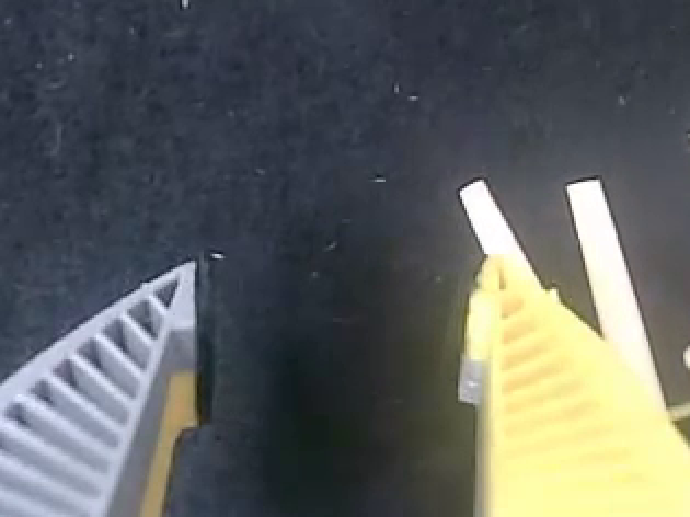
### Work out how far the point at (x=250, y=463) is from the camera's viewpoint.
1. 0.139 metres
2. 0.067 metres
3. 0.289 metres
1

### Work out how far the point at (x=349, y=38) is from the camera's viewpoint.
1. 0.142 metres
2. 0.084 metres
1

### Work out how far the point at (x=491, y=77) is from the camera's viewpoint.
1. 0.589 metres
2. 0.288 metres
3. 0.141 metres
3

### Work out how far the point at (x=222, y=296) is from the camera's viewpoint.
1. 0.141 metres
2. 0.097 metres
1

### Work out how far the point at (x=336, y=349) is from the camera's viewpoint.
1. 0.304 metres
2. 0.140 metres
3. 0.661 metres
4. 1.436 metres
2

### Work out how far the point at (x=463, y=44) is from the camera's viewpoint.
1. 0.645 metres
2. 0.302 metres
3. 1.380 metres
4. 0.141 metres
4

